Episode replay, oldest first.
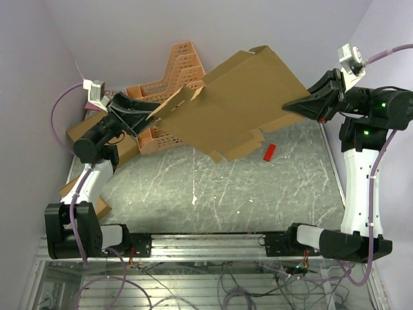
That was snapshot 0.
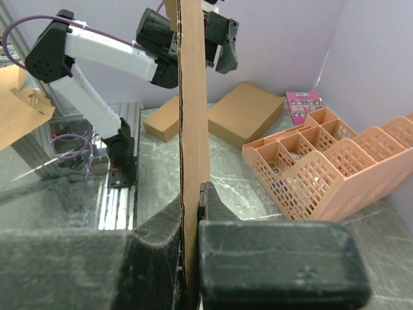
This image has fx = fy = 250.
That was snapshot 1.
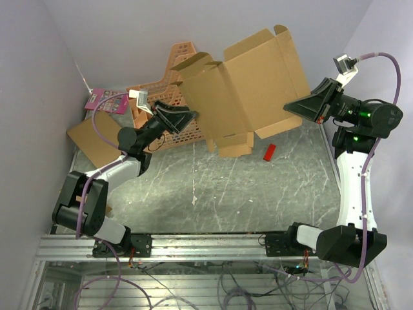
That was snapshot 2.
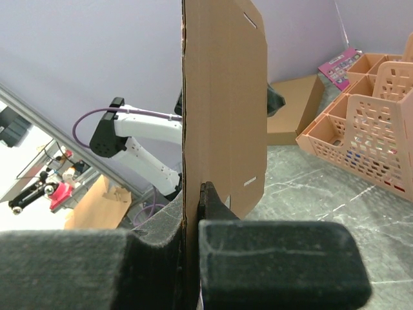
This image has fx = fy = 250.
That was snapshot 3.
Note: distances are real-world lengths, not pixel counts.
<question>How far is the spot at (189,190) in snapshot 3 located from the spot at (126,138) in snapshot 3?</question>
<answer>53.3 cm</answer>
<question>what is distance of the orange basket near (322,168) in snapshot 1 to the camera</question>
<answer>49.3 cm</answer>
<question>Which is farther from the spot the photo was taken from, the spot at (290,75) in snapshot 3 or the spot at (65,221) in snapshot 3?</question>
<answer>the spot at (65,221) in snapshot 3</answer>
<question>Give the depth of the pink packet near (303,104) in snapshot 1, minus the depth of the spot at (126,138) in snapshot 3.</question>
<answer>40.3 cm</answer>
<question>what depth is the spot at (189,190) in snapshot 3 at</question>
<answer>10.2 cm</answer>
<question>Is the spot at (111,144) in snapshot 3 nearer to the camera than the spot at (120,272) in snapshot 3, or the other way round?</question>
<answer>the spot at (120,272) in snapshot 3</answer>
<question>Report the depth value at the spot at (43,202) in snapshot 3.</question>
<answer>156.5 cm</answer>
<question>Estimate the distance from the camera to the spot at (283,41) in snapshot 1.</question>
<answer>89.9 cm</answer>
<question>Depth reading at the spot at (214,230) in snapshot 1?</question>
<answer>3.4 cm</answer>
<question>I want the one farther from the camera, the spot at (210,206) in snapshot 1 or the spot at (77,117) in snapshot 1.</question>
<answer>the spot at (77,117) in snapshot 1</answer>
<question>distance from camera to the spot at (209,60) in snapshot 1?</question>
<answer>49.7 cm</answer>
